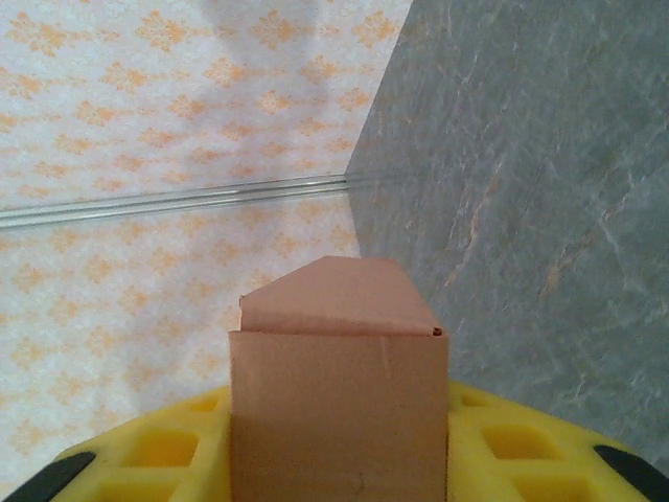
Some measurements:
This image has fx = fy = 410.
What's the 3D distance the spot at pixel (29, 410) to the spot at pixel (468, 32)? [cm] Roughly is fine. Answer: The distance is about 90cm.
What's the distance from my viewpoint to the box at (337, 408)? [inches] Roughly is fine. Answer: The box at (337, 408) sits about 3in away.
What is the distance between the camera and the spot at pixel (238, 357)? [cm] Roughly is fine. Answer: That's 7cm.
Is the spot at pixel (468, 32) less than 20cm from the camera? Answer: No.
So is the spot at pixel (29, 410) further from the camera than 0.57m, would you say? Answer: Yes.
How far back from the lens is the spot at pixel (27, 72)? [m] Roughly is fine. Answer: About 0.47m from the camera.
